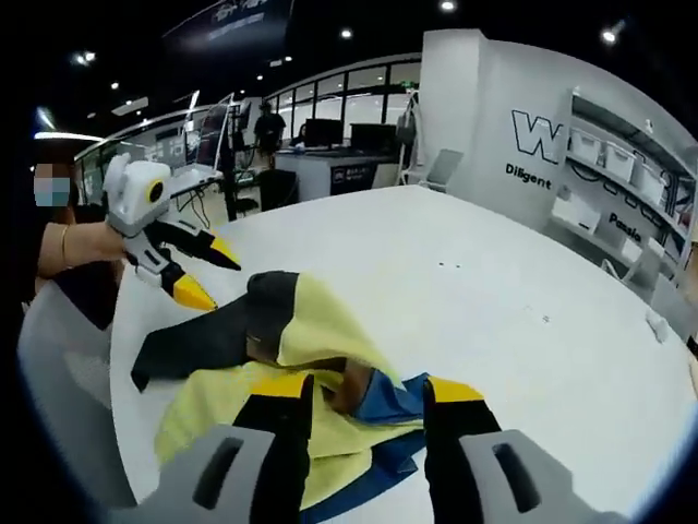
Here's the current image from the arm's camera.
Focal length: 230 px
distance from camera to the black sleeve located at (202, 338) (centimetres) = 23
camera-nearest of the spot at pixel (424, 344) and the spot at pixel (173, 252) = spot at pixel (424, 344)
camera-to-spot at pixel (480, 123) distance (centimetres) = 181
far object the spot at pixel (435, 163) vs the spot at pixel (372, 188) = spot at pixel (372, 188)
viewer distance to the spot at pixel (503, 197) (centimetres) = 201
